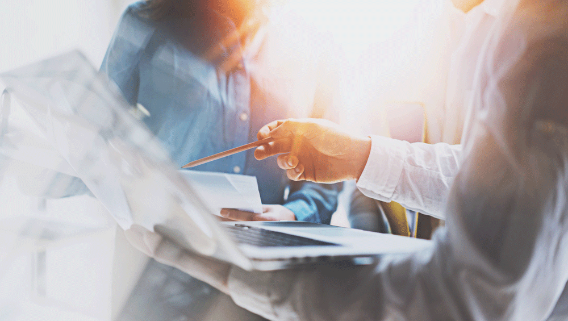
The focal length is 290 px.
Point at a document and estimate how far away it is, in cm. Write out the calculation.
Position in the image: (225, 190)
Opposite edges: (180, 171), (260, 200)
Apparent size = sqrt((260 - 180)^2 + (200 - 171)^2) = 85 px
Physical size: about 16.9 cm
Distance = focal length * physical size / apparent size = 290 * 16.9 / 85 = 57.7 cm
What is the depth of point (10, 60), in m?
0.52
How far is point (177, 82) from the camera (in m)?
0.78
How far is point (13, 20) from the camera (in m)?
0.52
